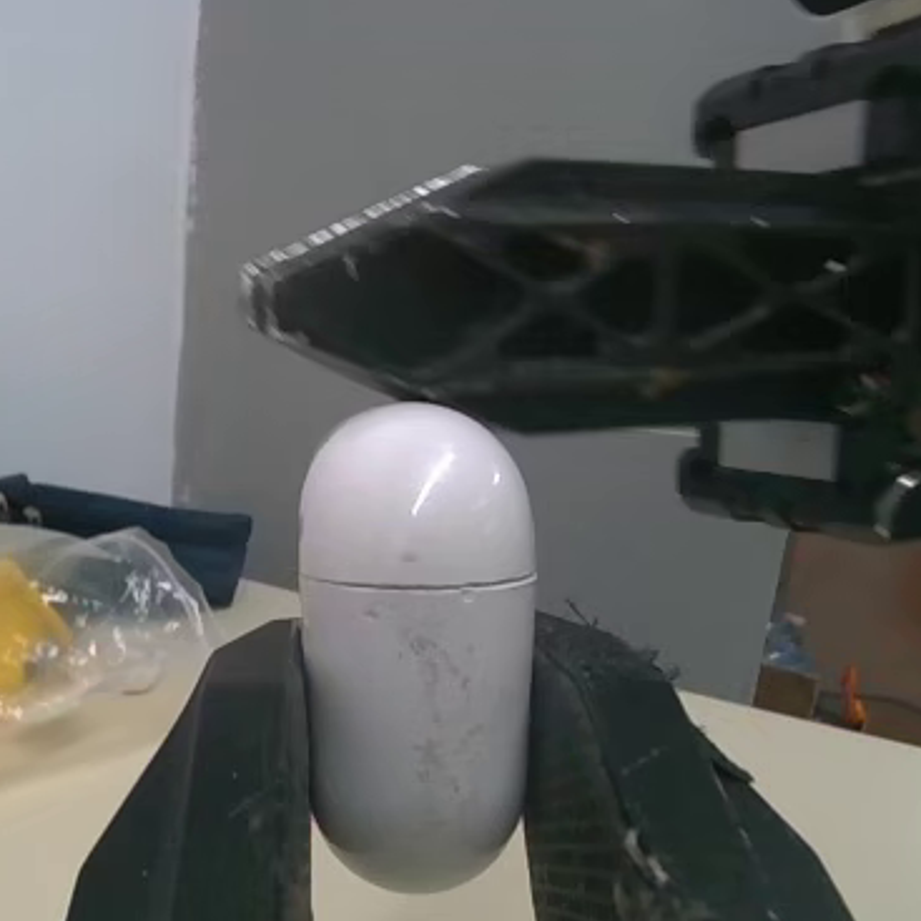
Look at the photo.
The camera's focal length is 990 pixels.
how wide the white earbud case is?
2.0 cm

Quick question, how long is the white earbud case?
(A) 9.4 cm (B) 4.3 cm
(B) 4.3 cm

